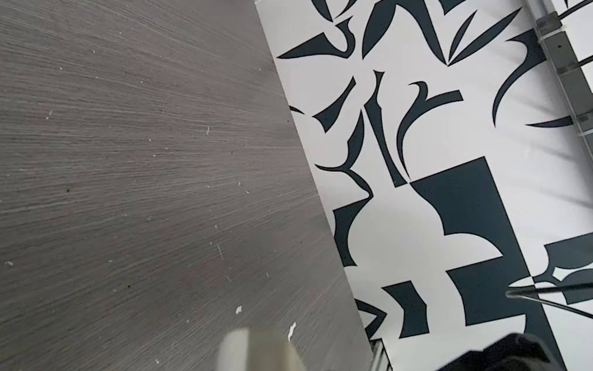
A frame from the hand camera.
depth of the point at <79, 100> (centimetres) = 28.7
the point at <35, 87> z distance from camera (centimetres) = 25.6
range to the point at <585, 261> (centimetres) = 68.0
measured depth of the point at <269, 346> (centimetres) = 7.7
